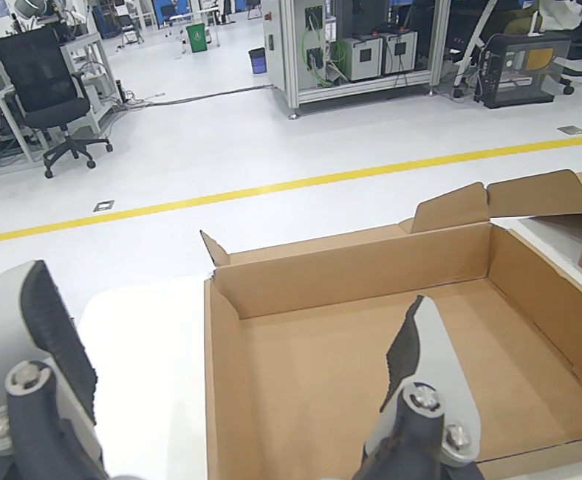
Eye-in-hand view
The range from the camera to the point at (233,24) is 6.26 metres.
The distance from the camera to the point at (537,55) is 2.87 metres.
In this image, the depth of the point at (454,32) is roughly 3.19 metres.
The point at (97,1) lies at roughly 5.66 metres from the camera.
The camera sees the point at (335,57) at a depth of 3.15 metres.
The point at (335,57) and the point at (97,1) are 5.01 metres apart.
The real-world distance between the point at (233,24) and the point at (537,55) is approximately 4.95 metres.
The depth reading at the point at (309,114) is 3.10 metres.
